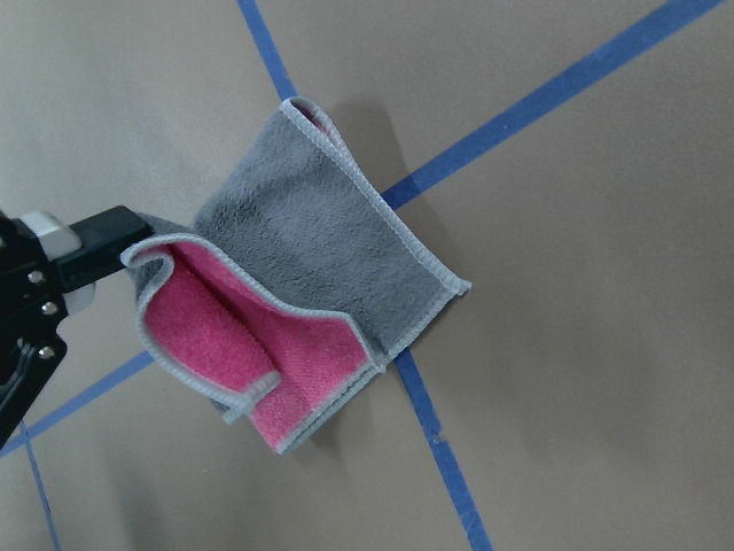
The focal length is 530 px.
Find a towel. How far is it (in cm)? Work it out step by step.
Location: (276, 303)
Endpoints: (172, 373), (379, 199)
Span in pixels = sqrt((379 - 172)**2 + (373 - 199)**2) = 270 px
True span ~ 11.6 cm
Distance = focal length * true span / span in pixels = 530 * 11.6 / 270 = 22.8 cm
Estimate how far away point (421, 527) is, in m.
0.239
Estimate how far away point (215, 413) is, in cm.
31.5
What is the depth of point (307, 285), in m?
0.248
